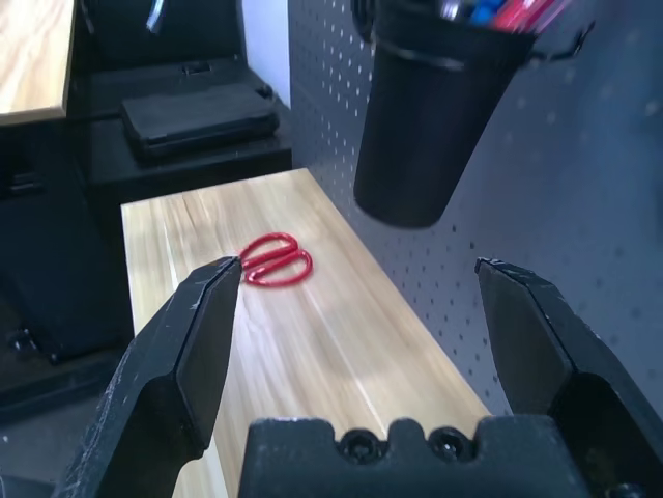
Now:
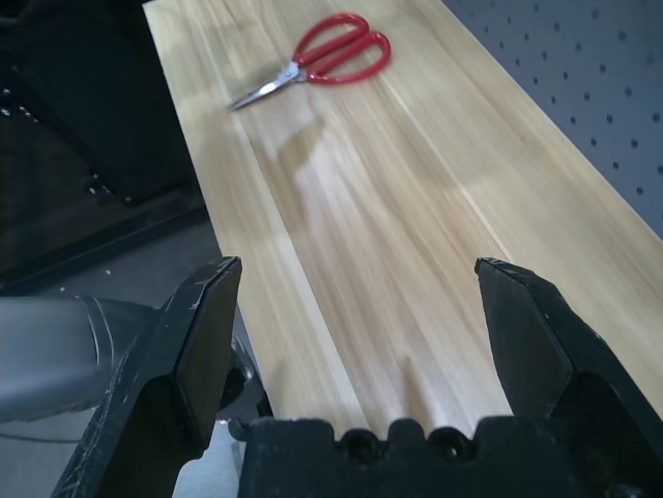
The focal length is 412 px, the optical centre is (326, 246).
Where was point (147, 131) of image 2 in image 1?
[94, 293]
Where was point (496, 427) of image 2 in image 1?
on the gripper
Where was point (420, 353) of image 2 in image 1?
out of view
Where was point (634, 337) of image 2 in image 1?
out of view
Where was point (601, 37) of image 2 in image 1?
[447, 282]
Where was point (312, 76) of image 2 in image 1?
[249, 278]
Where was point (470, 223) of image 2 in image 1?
[362, 413]
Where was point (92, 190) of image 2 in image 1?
[18, 345]
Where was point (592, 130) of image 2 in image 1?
[452, 342]
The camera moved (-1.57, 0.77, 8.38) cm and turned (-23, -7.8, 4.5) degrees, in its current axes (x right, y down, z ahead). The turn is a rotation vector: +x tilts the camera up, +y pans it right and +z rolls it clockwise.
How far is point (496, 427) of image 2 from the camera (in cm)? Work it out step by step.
In image 1: it moves with the camera, so can't triangulate
Estimated depth ≈ 6.0 cm
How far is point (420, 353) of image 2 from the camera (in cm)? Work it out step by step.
In image 1: out of view, so can't triangulate
Estimated depth ≈ 26.4 cm
